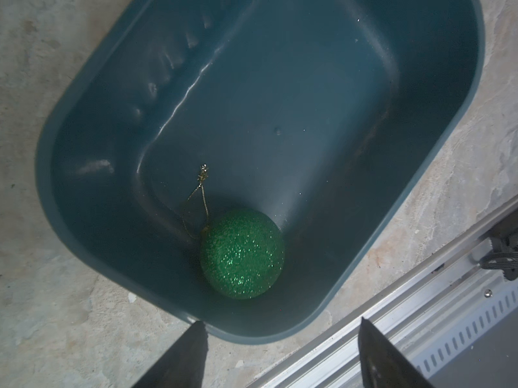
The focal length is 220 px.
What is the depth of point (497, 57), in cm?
22.0
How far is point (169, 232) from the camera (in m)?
0.162
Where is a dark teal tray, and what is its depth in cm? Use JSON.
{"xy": [317, 97], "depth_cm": 17.9}
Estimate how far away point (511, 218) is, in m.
0.255
